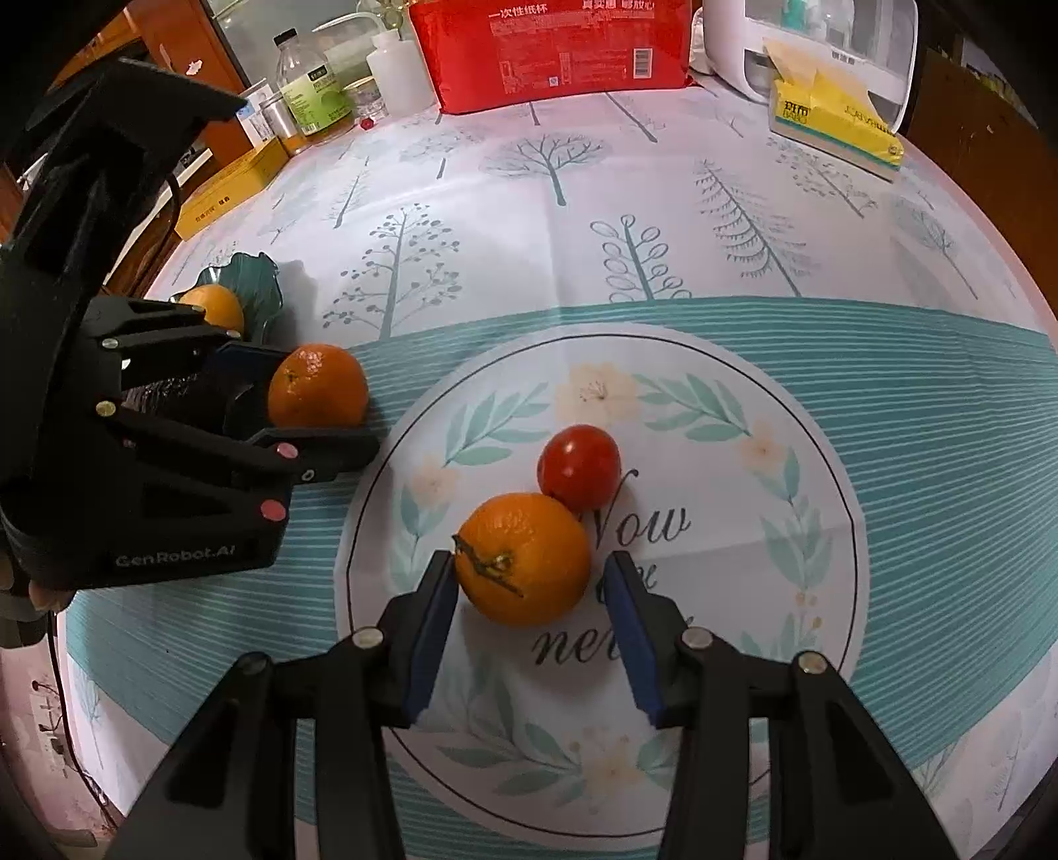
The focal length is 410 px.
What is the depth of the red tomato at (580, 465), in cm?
12.8
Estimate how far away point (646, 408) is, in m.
0.147
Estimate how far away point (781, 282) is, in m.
0.162
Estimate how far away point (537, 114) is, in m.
0.279
